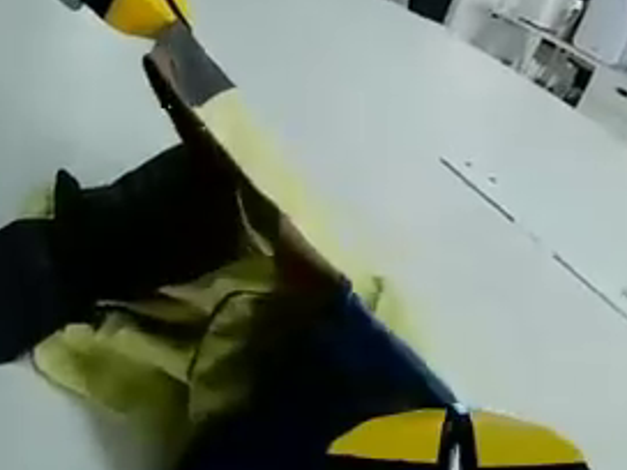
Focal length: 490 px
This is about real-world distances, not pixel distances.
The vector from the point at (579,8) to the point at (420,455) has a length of 282 cm.
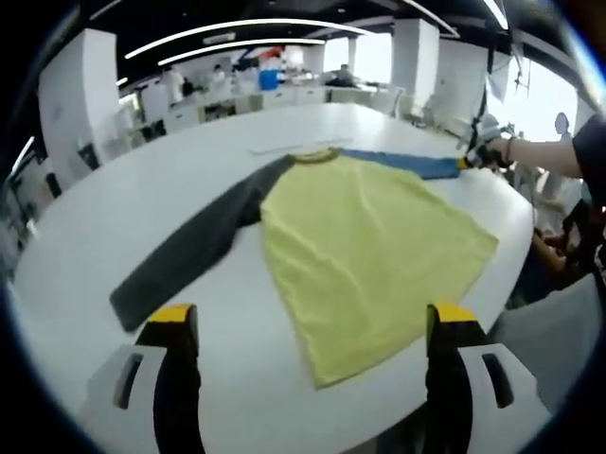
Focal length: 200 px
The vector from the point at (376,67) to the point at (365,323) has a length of 554 cm.
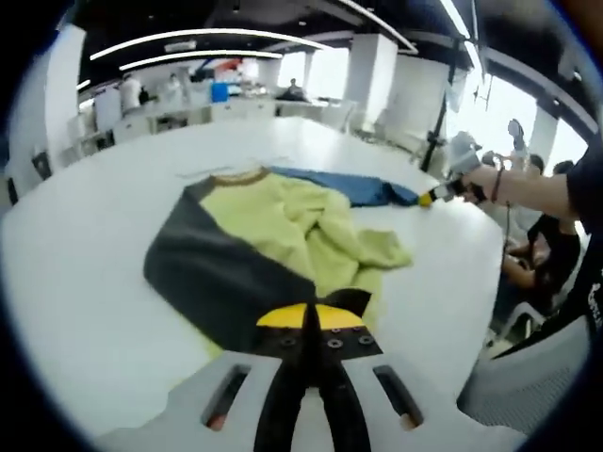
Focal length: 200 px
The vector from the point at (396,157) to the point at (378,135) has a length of 301 cm.
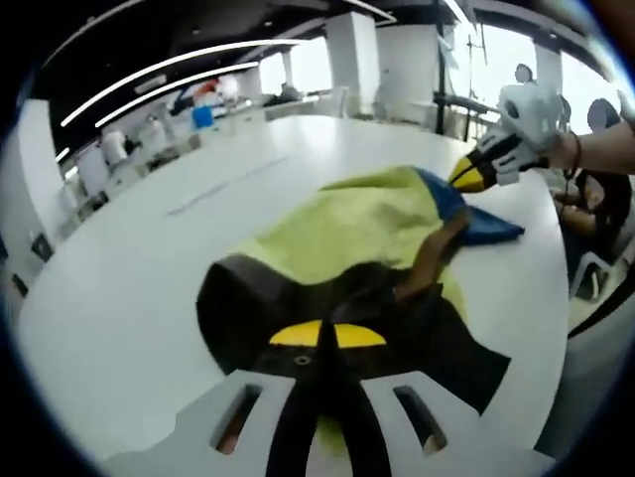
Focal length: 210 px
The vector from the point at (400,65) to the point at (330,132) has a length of 450 cm.
